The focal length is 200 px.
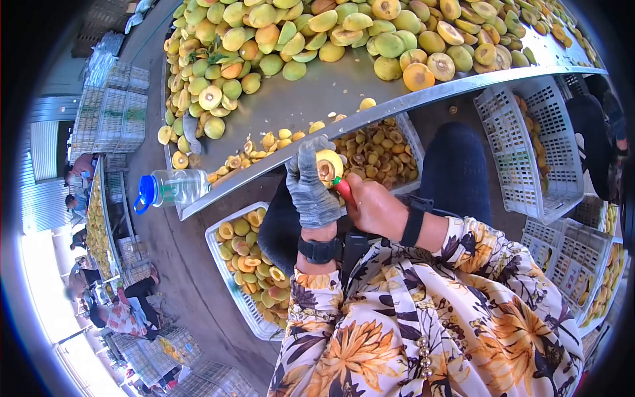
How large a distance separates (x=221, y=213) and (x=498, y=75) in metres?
1.251

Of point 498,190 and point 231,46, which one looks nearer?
point 231,46

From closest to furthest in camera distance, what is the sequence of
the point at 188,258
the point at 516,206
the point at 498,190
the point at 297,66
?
1. the point at 297,66
2. the point at 516,206
3. the point at 498,190
4. the point at 188,258

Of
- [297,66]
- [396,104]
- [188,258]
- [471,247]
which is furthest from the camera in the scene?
[188,258]

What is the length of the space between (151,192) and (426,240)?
1.718 feet

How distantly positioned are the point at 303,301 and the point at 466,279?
9.73 inches

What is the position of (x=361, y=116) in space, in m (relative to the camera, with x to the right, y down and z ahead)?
(0.060, -0.156, 0.333)

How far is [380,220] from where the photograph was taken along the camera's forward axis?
0.266 m

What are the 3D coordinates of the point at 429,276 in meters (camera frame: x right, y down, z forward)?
(0.132, 0.092, 0.227)

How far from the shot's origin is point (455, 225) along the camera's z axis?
241 millimetres

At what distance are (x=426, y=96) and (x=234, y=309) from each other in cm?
138.5

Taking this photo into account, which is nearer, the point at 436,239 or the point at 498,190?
the point at 436,239

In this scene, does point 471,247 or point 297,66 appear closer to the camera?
point 471,247

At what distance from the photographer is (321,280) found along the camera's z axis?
0.299m

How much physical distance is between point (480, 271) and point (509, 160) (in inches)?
24.56

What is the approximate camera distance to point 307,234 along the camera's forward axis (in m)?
0.288

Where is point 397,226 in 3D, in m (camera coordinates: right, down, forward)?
(0.092, 0.028, 0.255)

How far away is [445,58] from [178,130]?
719 millimetres

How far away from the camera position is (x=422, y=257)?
1.027 feet

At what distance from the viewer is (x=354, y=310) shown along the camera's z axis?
255mm

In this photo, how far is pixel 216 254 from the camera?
706mm

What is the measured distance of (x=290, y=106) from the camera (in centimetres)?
42.4

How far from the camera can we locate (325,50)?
36.0 centimetres
